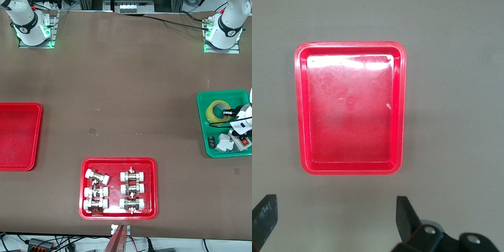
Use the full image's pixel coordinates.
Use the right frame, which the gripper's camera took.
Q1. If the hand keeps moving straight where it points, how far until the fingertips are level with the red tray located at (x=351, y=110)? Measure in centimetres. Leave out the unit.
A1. 37.7

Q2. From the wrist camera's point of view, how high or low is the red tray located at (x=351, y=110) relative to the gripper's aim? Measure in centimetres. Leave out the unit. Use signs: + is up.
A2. +6.1

